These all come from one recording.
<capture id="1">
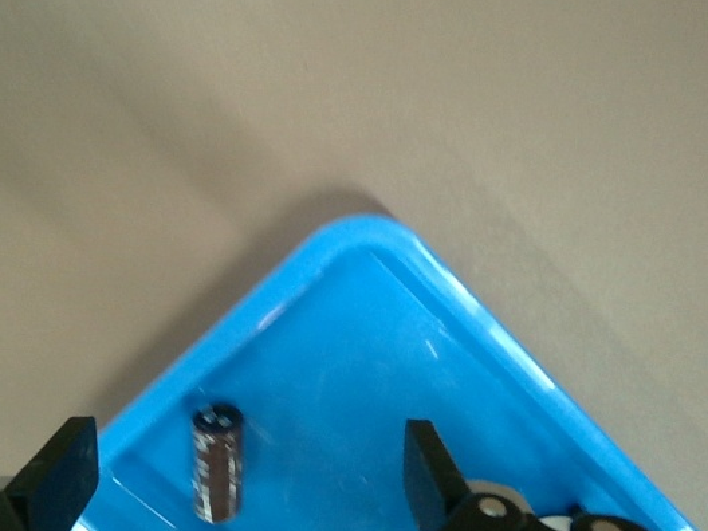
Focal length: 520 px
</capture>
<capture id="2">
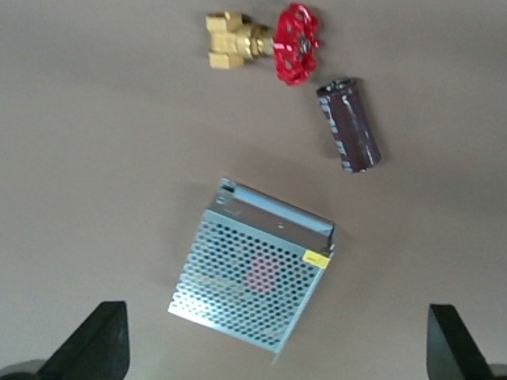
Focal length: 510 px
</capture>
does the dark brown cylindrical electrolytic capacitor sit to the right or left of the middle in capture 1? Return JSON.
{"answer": "left"}
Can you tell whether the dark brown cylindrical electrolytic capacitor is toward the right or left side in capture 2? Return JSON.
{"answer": "right"}
